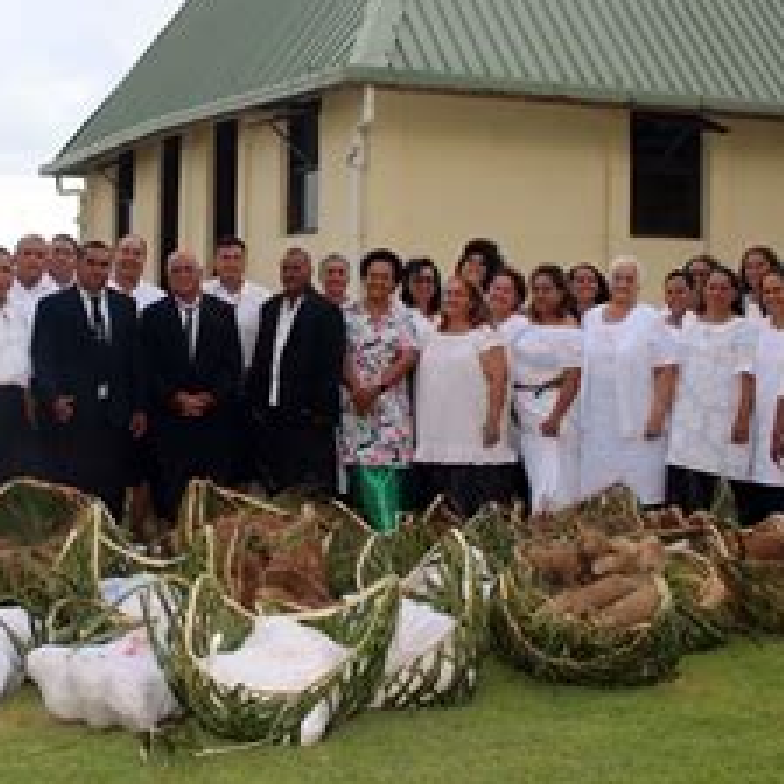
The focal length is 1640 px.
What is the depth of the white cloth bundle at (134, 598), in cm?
661.7
